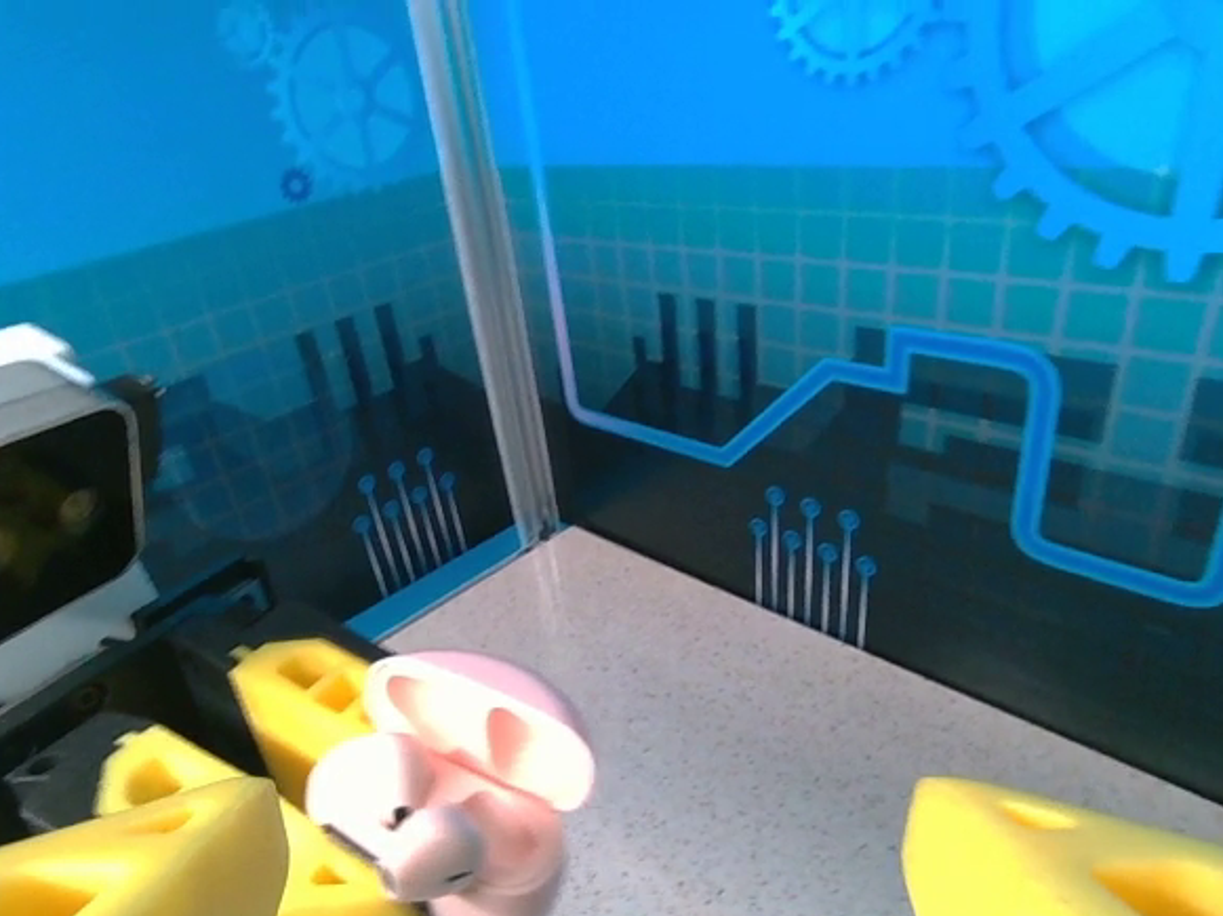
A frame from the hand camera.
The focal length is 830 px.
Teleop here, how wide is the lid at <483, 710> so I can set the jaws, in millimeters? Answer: 20mm
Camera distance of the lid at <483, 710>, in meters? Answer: 0.148m
